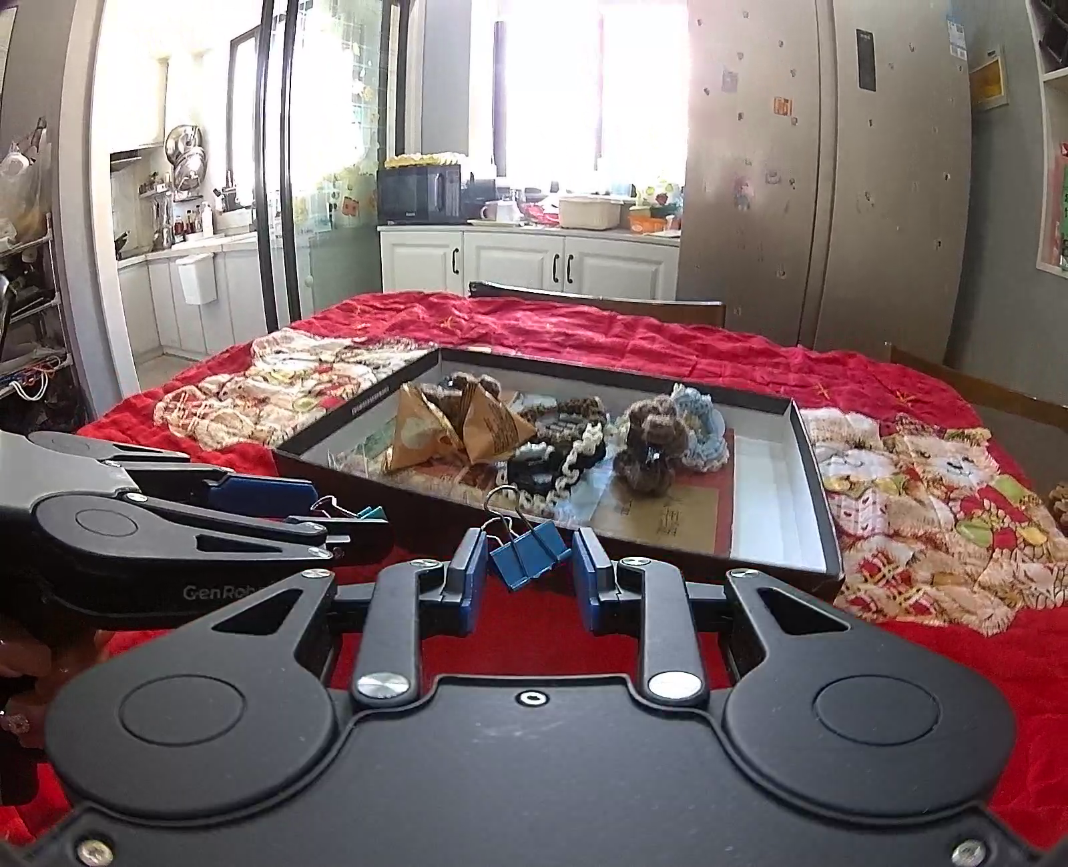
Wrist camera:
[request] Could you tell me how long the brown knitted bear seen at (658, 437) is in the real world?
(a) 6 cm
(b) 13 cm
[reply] a
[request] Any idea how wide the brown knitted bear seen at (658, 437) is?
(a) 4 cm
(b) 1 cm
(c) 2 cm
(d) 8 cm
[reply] a
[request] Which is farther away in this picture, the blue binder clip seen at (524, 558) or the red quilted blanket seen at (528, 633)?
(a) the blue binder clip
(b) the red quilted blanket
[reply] b
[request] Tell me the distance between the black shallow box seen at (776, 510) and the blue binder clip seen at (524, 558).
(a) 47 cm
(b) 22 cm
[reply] b
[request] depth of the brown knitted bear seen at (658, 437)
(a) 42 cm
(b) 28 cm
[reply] b
